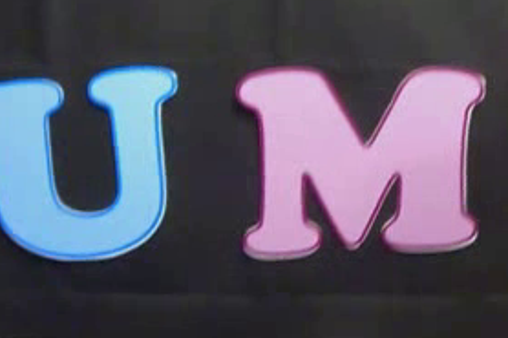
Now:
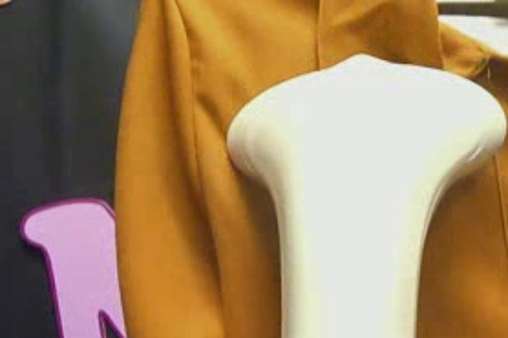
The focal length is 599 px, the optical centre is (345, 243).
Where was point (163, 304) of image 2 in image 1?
out of view
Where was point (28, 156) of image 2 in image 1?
[245, 23]
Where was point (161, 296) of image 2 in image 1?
out of view
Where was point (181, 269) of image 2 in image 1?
out of view
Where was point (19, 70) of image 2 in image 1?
out of view
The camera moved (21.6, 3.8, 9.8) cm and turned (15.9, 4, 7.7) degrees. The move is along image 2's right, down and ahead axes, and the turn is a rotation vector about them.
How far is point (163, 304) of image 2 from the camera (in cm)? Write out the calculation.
Match in image 1: out of view, so can't triangulate
Estimated depth ≈ 26.0 cm
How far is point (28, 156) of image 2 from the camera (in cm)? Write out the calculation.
Match in image 1: (245, 23)
Lens distortion: too large to triangulate
Estimated depth ≈ 73.9 cm
